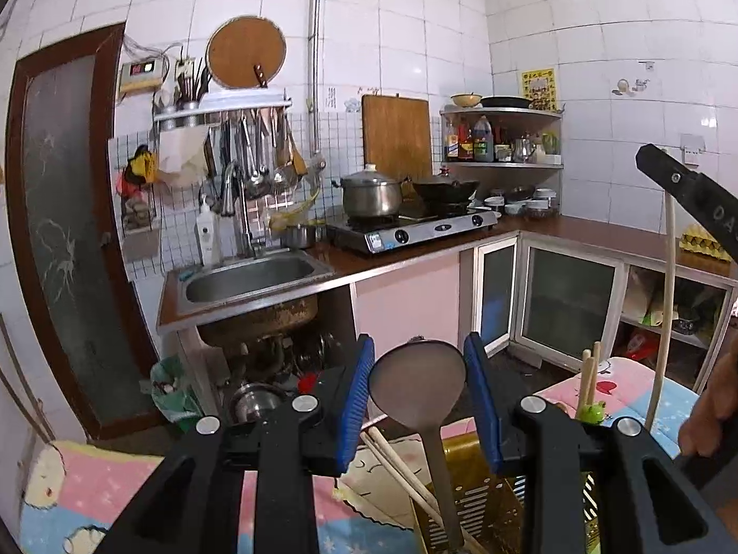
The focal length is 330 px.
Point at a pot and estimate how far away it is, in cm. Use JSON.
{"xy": [370, 191], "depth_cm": 119.9}
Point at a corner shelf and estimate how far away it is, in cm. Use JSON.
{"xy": [515, 165], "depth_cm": 169.8}
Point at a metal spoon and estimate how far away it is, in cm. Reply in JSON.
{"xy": [418, 387], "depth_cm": 10.6}
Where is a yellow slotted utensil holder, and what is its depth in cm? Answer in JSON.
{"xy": [473, 524], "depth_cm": 21.6}
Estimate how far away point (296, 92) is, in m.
1.256
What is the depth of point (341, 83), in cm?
138.1
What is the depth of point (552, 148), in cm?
177.5
